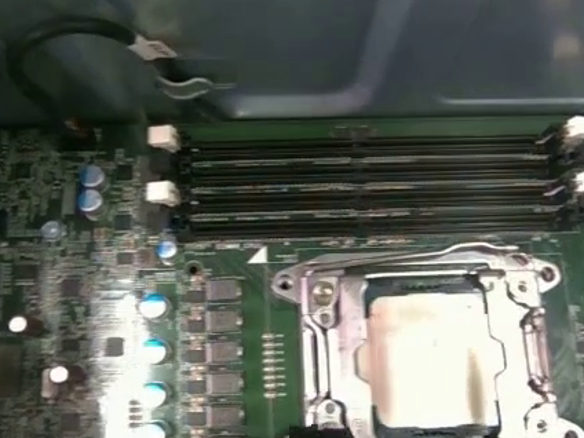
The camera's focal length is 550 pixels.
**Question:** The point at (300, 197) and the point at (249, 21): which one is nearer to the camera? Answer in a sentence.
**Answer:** Depth-wise, of the point at (300, 197) and the point at (249, 21), the nearer is the point at (249, 21).

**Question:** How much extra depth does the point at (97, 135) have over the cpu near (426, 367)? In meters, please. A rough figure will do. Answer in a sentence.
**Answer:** Measured from the camera, the point at (97, 135) sits behind the cpu near (426, 367) by 0.03 meters.

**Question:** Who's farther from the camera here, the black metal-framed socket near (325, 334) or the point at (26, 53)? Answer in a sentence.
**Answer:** Between the black metal-framed socket near (325, 334) and the point at (26, 53), the greater distance from the camera belongs to the black metal-framed socket near (325, 334).

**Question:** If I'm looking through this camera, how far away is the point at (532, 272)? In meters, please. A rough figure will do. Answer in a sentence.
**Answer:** From the viewpoint of this photo, the point at (532, 272) is 0.19 meters away.

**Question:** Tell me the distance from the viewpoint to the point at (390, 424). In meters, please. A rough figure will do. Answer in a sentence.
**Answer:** Relative to the camera, the point at (390, 424) sits at a depth of 0.18 meters.

